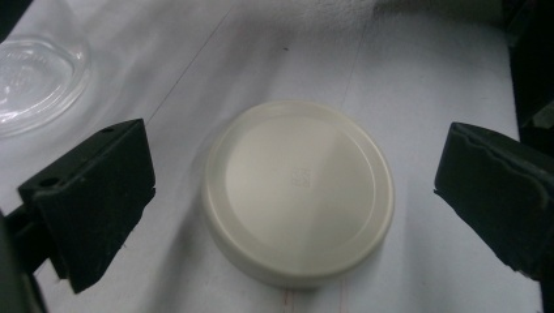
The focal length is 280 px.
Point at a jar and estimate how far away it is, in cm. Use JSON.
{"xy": [33, 78], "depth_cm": 15.2}
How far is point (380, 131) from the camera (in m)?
0.162
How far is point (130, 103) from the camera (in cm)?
15.1
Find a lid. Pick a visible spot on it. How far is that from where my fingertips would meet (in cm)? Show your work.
Where the fingertips would meet: at (289, 144), depth ≈ 10.8 cm
Lid: at (297, 192), depth ≈ 11.8 cm
Ahead = object depth − fingertip depth = 11.8 − 10.8 = 1.0 cm
Right of the fingertips ≈ 0.4 cm
Down from the fingertips ≈ 1.9 cm
Total distance = √(ahead² + right² + down²) = √(1.0² + 0.4² + 1.9²) = 2.2 cm
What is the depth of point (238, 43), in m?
0.183
